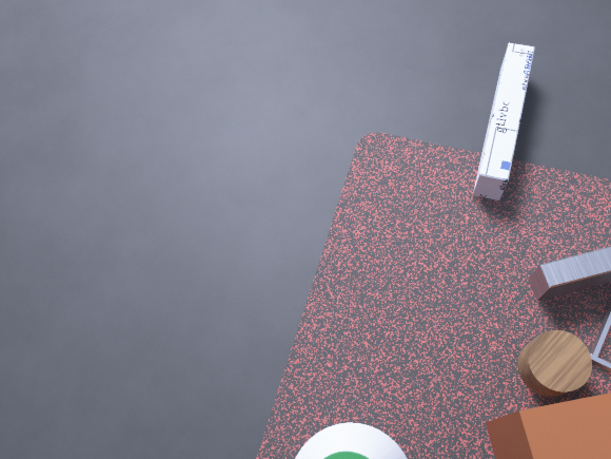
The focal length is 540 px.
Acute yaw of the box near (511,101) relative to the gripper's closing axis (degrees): 73°
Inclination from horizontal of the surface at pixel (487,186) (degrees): 90°
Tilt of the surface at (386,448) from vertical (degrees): 32°
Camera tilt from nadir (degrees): 24°
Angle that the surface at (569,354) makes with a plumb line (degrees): 90°
